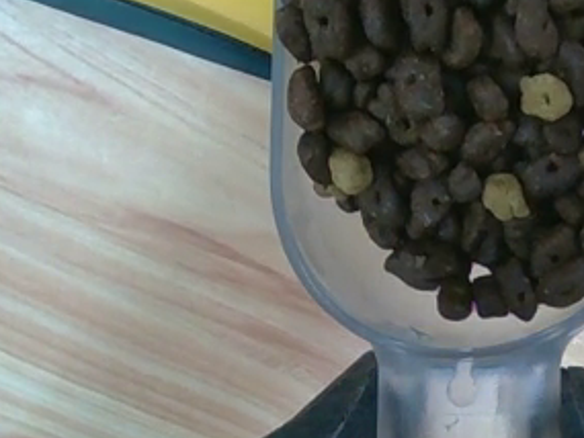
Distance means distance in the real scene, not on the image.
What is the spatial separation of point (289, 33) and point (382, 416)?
55mm

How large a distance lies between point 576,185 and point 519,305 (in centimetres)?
1.8

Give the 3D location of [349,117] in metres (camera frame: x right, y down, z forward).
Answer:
(0.008, -0.014, 0.122)

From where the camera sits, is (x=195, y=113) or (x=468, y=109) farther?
(x=195, y=113)

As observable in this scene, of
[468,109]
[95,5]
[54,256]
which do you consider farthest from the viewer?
[54,256]

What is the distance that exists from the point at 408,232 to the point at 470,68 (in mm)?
24

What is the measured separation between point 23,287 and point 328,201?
0.541 ft

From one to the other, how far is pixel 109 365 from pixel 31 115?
0.241 ft

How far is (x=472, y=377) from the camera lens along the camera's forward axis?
0.120 m

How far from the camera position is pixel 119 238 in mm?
260

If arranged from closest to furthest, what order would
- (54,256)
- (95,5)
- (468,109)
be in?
1. (468,109)
2. (95,5)
3. (54,256)

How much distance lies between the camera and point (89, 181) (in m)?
0.256

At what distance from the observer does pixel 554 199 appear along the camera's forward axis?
114mm

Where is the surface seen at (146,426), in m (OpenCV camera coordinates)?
(-0.042, 0.063, 0.278)

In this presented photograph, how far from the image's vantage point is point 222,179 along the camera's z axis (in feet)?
0.815

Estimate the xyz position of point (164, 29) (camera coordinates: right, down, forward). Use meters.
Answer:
(-0.029, -0.046, 0.234)

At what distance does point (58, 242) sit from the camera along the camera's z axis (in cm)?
26.4

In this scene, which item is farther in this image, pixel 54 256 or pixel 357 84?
pixel 54 256

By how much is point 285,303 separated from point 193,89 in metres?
0.064

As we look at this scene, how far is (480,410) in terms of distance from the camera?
119 millimetres

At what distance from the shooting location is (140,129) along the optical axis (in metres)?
0.249

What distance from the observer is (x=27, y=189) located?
0.853ft
